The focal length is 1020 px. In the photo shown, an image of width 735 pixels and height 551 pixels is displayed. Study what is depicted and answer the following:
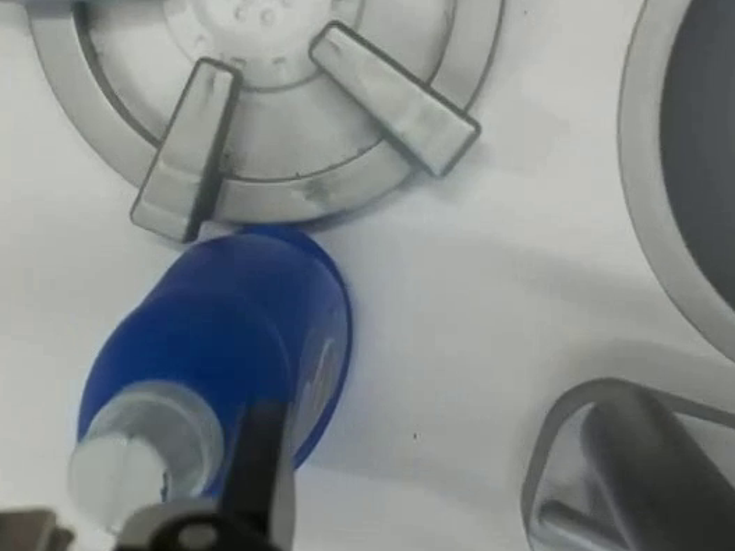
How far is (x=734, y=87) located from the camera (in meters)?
0.288

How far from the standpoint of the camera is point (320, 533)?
321 mm

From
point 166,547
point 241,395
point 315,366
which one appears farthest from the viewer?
point 315,366

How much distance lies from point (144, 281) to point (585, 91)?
0.144 m

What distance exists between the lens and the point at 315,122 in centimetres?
30.0

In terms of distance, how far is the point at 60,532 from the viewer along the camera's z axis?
0.377ft

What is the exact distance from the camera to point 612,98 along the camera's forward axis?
28.9 centimetres

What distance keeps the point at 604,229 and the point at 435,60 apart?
68 millimetres

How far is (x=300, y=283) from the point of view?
264 millimetres

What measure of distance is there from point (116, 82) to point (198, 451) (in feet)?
0.498

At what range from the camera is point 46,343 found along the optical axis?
12.84 inches

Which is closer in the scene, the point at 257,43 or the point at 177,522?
the point at 177,522

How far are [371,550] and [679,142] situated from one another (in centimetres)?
15.4

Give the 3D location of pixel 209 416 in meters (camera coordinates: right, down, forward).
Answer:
(-0.031, 0.028, 0.199)

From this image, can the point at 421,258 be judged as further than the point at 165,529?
Yes

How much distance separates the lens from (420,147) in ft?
0.921

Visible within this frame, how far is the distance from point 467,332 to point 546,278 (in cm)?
2.8

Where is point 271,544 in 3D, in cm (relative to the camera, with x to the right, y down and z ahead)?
(-1.1, 3.0, 11.3)

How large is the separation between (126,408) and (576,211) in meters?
0.154

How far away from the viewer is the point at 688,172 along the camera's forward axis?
28.1 centimetres

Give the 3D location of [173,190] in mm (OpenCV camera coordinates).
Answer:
(-56, -24, 297)

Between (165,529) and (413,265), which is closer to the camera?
(165,529)

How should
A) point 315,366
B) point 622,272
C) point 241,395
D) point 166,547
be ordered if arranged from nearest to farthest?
1. point 166,547
2. point 241,395
3. point 315,366
4. point 622,272
